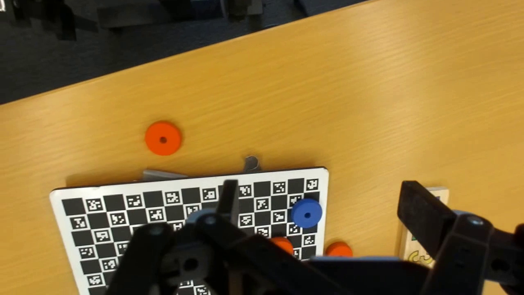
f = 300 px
Does the blue disc fit in 6 centimetres of space side to side? (yes/no)
=> yes
What distance separates the checkered board near (100, 212) from the camera? Roughly is fine. Don't use digits.
=> thirty-two centimetres
